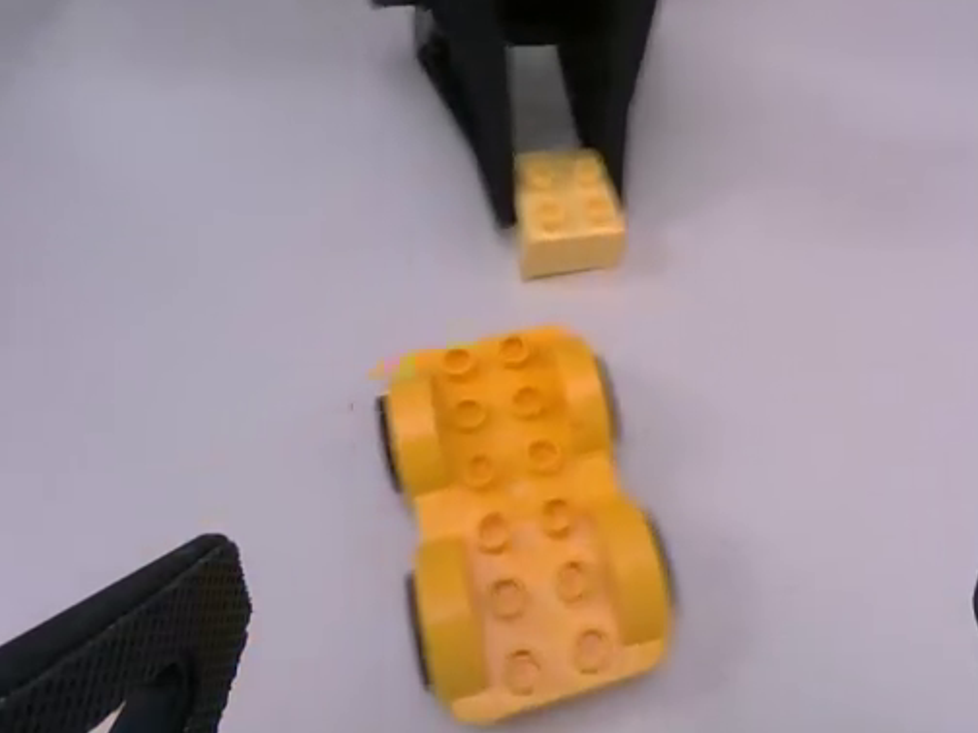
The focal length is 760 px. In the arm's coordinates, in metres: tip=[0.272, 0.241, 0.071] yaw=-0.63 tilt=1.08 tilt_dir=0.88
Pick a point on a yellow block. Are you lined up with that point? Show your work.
Yellow block: at (567, 216)
Spot straight below the gripper: (571, 689)
Gap right in the picture ≈ -0.005 m
Gap up in the picture ≈ 0.135 m
Picture right, in the arm's axes = (cos(yaw), sin(yaw)) = (cos(-0.63), sin(-0.63)) = (0.808, -0.589)
Picture up, in the arm's axes = (-sin(yaw), cos(yaw)) = (0.589, 0.808)
Move = gap right × picture right + gap up × picture up = -0.005 × (0.808, -0.589) + 0.135 × (0.589, 0.808) = (0.075, 0.112) m
Goal = tip + move = (0.272, 0.241) + (0.075, 0.112) = (0.347, 0.353) m
Length of the move = √(0.075² + 0.112²) = 0.135 m
Lined up (within 0.02 m)? 0.135 ≥ 0.02, so no
